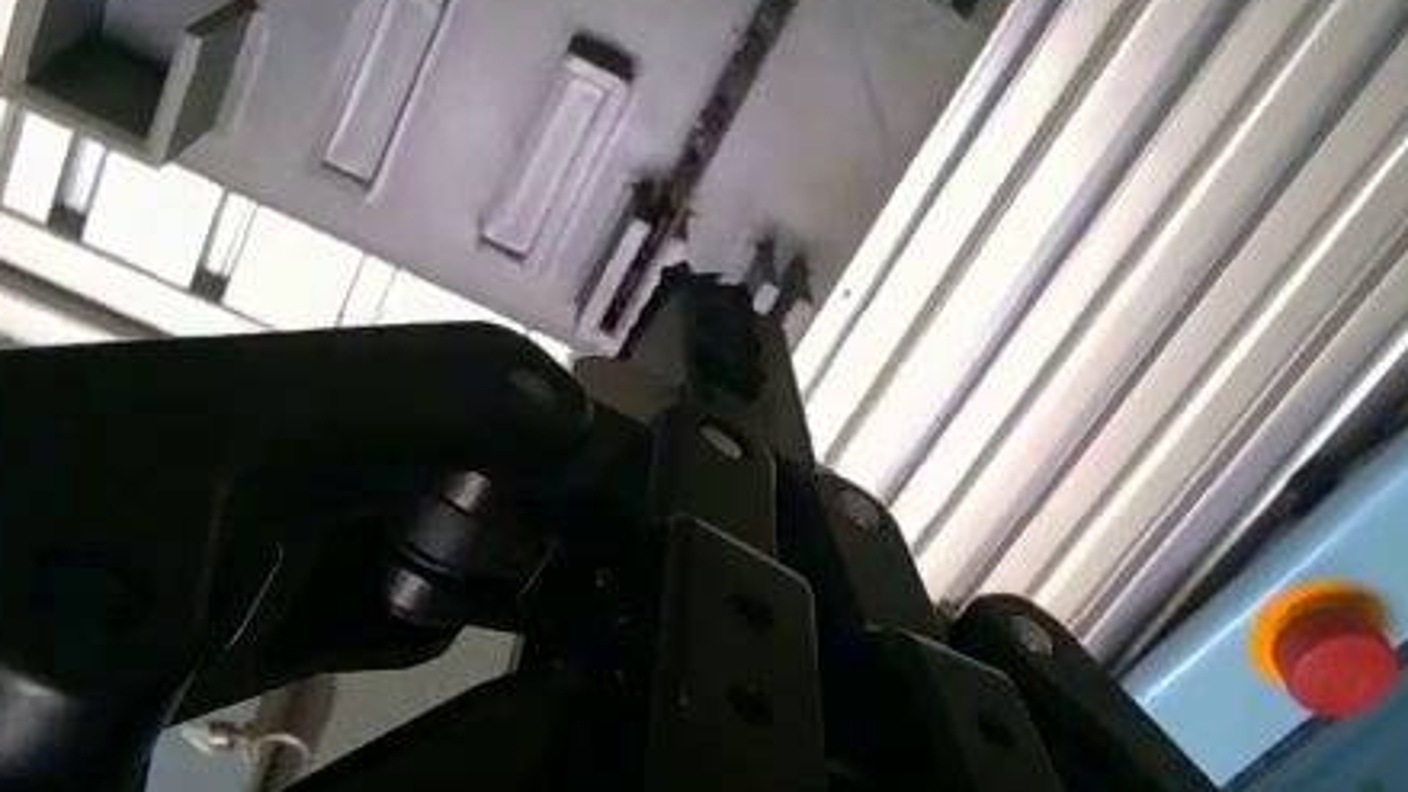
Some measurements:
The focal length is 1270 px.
the red button physical width (m):
0.028
sensor-to-red button distance (m):
0.337
